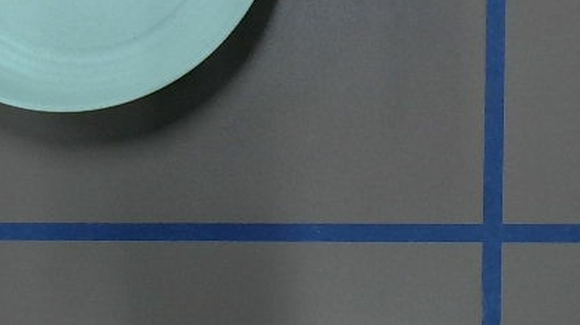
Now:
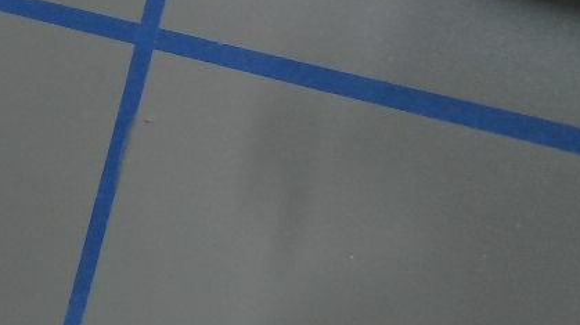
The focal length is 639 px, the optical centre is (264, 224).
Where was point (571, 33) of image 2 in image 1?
[91, 160]
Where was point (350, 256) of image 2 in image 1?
out of view
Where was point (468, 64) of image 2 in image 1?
[33, 196]
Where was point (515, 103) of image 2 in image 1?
[71, 215]
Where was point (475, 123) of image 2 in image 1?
[50, 236]
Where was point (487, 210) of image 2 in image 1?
[77, 294]
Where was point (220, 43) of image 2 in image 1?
out of view
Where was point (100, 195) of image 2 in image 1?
out of view
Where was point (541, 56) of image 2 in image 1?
[78, 179]
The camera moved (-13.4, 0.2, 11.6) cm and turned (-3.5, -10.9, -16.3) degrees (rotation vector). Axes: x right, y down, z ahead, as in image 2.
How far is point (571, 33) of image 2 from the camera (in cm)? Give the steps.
In image 1: (91, 160)
Lens distortion: small
With the camera's turn undone = (91, 160) rotated by (3.5, 10.9, 16.3) degrees = (244, 95)
Disparity in x = 244 - 571 = -327 px
Pixels from centre = 244 - 264 = -20 px
Depth = (focal length × move right - pixels from centre × move ahead) / disparity = (639 × (-13.4) - (-20) × 11.6) / (-327) = (-8562.6 - (-232)) / (-327) = -8330.6 / (-327) = 25.5 cm
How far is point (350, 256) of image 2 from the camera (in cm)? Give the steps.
In image 1: out of view, so can't triangulate
Depth ≈ 28.5 cm
